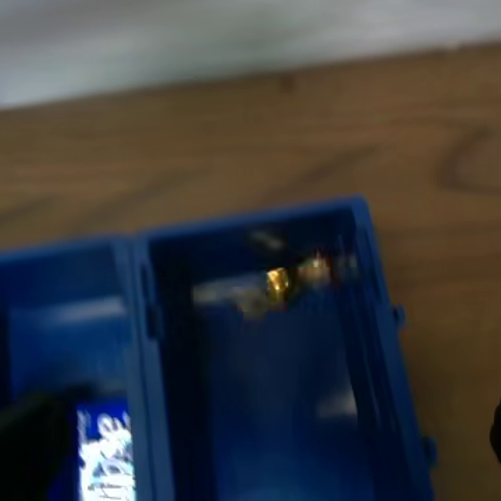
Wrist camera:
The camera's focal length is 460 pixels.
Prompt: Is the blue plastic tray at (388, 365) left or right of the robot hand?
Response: right

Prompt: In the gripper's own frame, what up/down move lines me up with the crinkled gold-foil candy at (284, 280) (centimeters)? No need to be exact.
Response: down 6 centimeters

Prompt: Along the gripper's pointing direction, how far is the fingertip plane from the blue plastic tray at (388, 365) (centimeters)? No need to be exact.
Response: 6 centimeters

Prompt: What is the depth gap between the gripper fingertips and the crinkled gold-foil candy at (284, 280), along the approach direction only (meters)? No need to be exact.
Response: 0.15 meters

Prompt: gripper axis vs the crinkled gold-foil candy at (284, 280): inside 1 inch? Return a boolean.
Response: false

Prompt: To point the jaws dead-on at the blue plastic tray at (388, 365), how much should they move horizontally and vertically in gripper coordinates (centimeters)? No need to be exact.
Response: right 4 centimeters, down 5 centimeters

